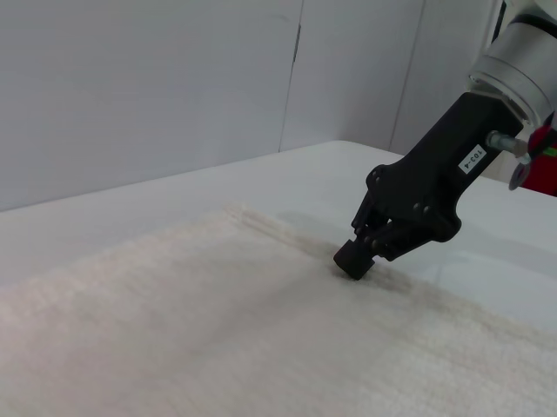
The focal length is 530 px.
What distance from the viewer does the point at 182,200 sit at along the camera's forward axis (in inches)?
18.84

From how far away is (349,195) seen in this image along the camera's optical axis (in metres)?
0.565

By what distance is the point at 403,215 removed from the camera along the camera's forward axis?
32.3 cm

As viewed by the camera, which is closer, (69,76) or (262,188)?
(69,76)

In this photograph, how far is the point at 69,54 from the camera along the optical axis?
0.397 m

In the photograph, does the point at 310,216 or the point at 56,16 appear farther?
the point at 310,216

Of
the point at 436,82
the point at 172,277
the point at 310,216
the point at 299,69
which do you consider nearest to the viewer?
the point at 172,277

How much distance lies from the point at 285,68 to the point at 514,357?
0.437 m

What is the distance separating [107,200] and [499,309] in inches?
12.48

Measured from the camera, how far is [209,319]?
0.299 m

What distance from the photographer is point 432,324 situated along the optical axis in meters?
0.328

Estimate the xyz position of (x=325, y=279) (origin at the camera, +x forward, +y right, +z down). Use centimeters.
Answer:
(36.5, 3.7, 4.7)

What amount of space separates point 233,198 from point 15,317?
25.5 centimetres

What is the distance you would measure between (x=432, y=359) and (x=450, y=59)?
0.960 m

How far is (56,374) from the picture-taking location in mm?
241

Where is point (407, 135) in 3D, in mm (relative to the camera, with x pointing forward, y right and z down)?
(1072, 272, -151)

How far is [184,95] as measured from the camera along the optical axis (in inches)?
20.08

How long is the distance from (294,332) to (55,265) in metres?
0.157

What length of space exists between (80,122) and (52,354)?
22.6cm

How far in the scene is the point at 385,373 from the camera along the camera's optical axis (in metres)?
0.274

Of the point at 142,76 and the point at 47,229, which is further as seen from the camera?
the point at 142,76

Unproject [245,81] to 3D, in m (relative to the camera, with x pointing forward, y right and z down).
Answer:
(0.582, -0.029, -0.142)

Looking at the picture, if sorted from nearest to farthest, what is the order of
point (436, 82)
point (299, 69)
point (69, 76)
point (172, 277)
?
point (172, 277) < point (69, 76) < point (299, 69) < point (436, 82)
